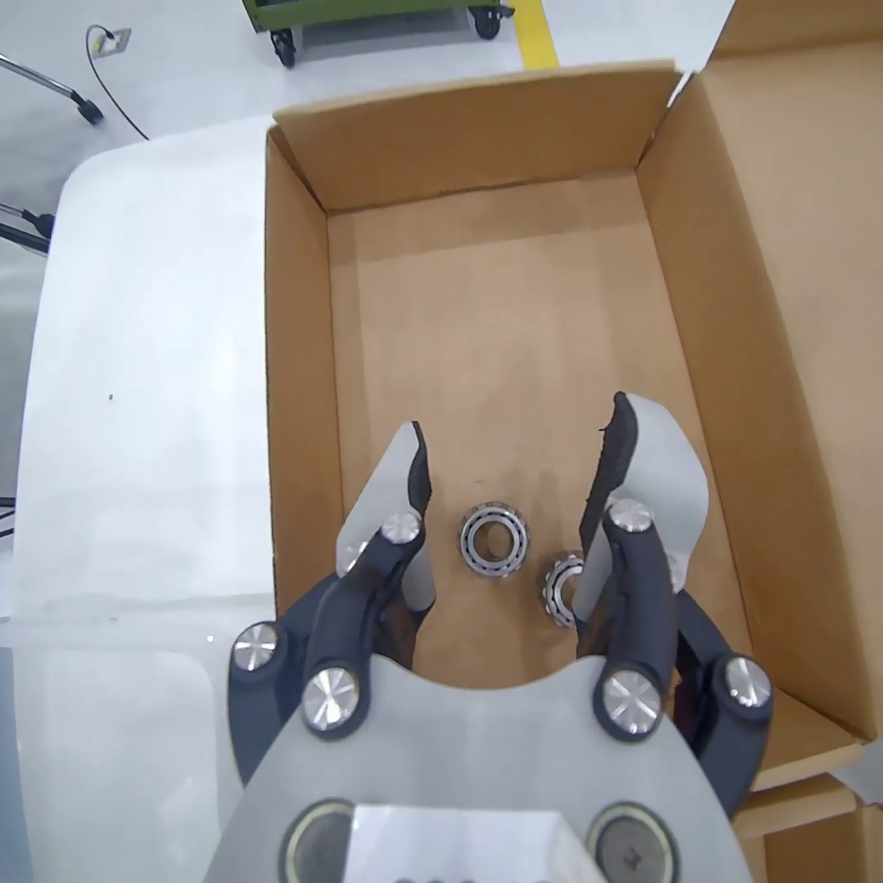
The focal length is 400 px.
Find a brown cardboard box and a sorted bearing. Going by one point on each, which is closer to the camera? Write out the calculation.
Brown cardboard box: at (808, 256), depth ≈ 16.0 cm
Sorted bearing: at (496, 538), depth ≈ 20.6 cm
Depths: 16.0 < 20.6
Closer: brown cardboard box
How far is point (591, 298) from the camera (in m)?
0.232
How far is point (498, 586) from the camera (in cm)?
20.3
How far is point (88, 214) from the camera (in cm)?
26.2
